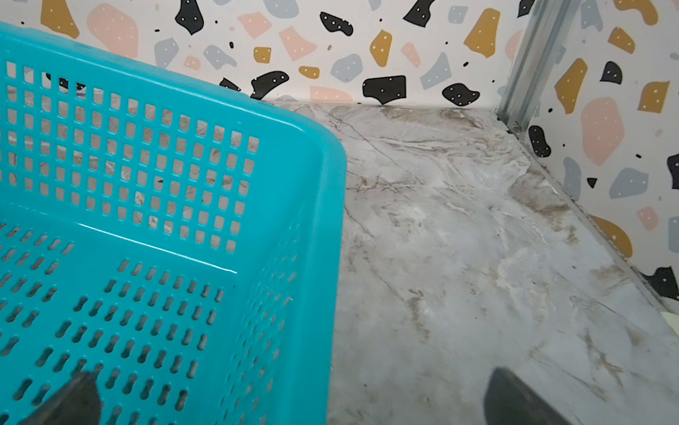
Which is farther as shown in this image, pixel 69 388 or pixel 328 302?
pixel 328 302

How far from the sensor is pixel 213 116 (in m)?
0.204

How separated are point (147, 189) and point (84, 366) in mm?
95

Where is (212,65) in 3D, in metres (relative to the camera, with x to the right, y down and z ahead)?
(-0.157, -0.170, 0.450)

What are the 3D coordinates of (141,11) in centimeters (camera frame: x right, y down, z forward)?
(-22.6, -21.4, 40.2)

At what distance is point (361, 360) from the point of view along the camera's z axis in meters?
0.237

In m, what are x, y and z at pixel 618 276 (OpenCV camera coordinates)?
(0.199, 0.040, 0.316)

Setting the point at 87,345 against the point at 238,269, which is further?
the point at 238,269

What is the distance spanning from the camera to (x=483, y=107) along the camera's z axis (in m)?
0.535

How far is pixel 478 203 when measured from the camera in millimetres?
355

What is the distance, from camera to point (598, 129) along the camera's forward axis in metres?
0.426

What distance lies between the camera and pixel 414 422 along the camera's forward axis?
21.8 centimetres

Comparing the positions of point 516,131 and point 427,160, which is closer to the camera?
point 427,160

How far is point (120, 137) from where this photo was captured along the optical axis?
0.699 ft

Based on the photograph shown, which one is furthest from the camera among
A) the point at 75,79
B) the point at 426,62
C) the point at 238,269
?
the point at 426,62

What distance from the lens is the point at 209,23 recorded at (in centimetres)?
42.0

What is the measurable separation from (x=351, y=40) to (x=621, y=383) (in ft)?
1.231

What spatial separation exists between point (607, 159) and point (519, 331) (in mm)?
246

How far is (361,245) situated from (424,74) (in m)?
0.282

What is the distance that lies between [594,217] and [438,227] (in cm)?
21.2

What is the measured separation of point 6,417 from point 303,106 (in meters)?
0.359

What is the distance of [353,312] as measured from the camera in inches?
10.20

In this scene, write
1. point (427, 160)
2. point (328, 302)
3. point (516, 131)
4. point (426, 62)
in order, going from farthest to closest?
1. point (516, 131)
2. point (426, 62)
3. point (427, 160)
4. point (328, 302)
